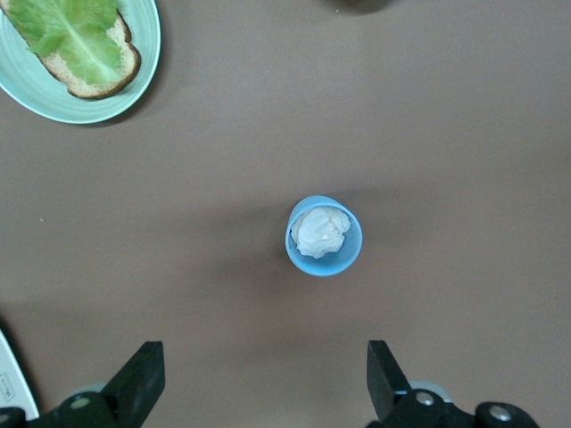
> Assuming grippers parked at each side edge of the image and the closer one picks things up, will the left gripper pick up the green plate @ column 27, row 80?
yes
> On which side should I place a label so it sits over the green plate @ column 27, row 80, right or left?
left
